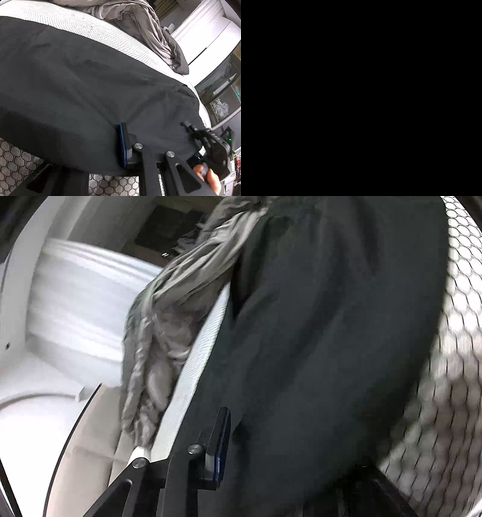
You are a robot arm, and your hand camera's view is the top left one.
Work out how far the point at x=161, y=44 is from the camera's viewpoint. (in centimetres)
76.6 cm.
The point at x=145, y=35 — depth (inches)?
26.3 in.
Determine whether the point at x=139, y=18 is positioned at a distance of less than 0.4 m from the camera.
No.
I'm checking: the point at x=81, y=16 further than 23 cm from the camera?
Yes.
